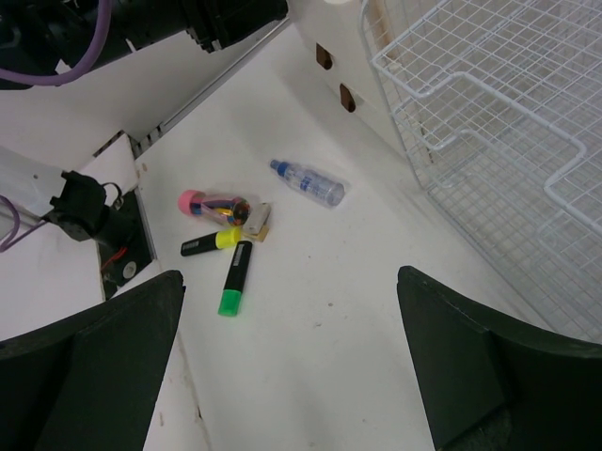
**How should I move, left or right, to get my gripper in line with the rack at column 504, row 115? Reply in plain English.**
Relative to the end effector, the rack at column 504, row 115 falls on the right.

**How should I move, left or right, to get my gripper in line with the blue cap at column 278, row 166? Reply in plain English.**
Relative to the end effector, the blue cap at column 278, row 166 falls on the left.

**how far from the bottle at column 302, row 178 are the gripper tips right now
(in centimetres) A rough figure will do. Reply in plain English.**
The distance from the fingertips to the bottle at column 302, row 178 is 37 cm.

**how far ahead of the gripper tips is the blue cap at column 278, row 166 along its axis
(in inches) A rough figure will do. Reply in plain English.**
The gripper's remaining advance to be level with the blue cap at column 278, row 166 is 13 in.

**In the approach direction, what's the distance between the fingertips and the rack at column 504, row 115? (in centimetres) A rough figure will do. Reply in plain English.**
To be level with the rack at column 504, row 115, the gripper must still advance 29 cm.

